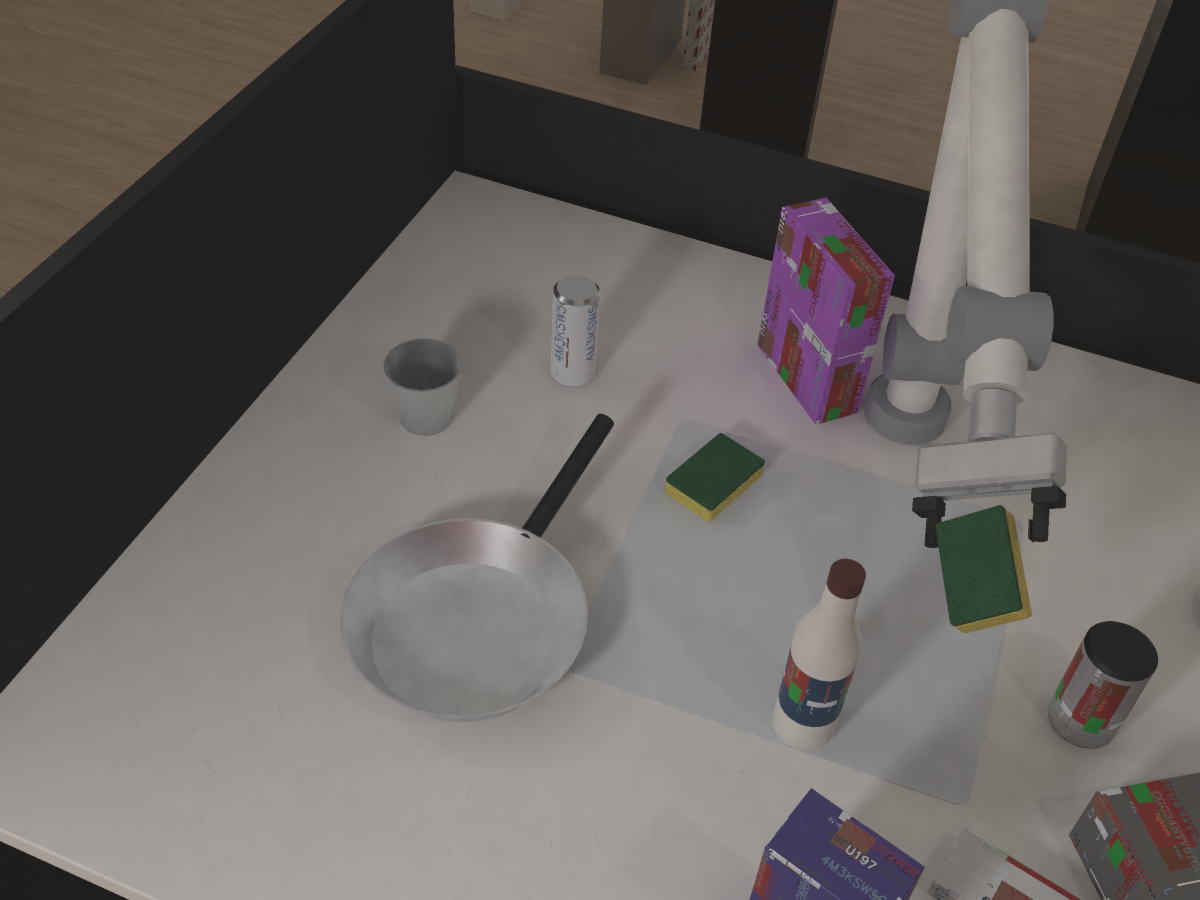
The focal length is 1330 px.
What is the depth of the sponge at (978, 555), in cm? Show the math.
Actual span ~ 10.3 cm
Endpoints: (971, 513), (992, 626)
Span in the image = sqrt((992 - 971)**2 + (626 - 513)**2) = 115 px
Distance = focal length * actual span / span in the image = 1330 * 10.3 / 115 = 119.1 cm
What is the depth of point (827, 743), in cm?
125.9
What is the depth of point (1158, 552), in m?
1.448
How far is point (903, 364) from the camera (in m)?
1.467
